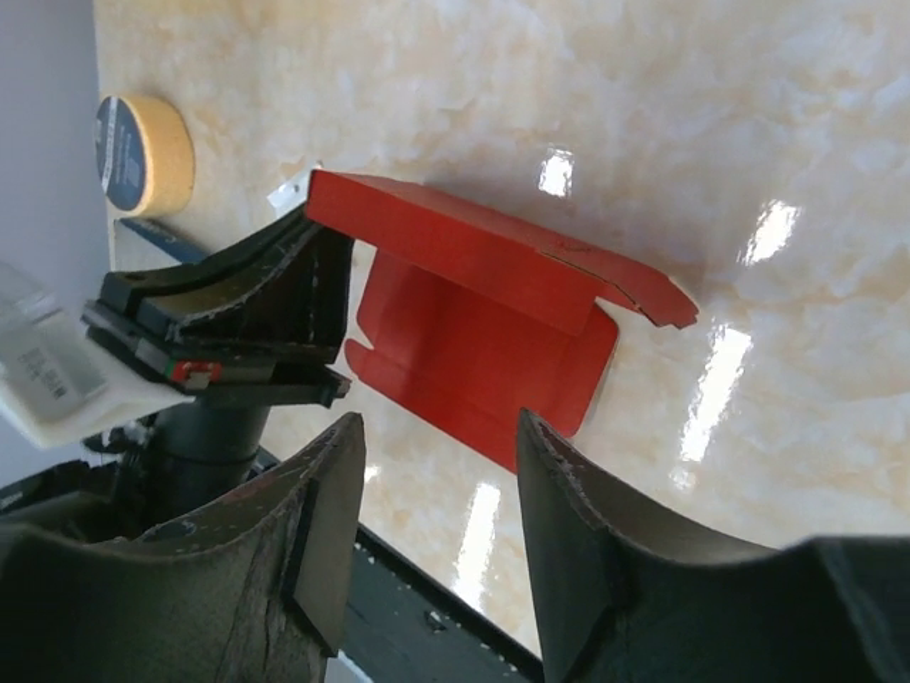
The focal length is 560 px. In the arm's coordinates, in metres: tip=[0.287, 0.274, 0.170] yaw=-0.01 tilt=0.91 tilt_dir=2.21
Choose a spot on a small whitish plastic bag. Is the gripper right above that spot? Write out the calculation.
Small whitish plastic bag: pixel (67, 390)
Where the gripper would land: (641, 341)
Error right in the picture ≈ -0.114 m
Error up in the picture ≈ -0.001 m
Picture right, in the arm's axes = (cos(yaw), sin(yaw)) = (cos(-0.01), sin(-0.01)) = (1.000, -0.010)
Picture up, in the arm's axes = (-sin(yaw), cos(yaw)) = (0.010, 1.000)
Move = error right * picture right + error up * picture up = -0.114 * (1.000, -0.010) + (-0.001) * (0.010, 1.000) = (-0.114, 0.000) m
New position = tip + move = (0.287, 0.274) + (-0.114, 0.000) = (0.173, 0.274) m
Length of the move = sqrt((-0.114)^2 + 0.000^2) = 0.114 m
Lined up (within 0.02 m)? 0.114 >= 0.02, so no
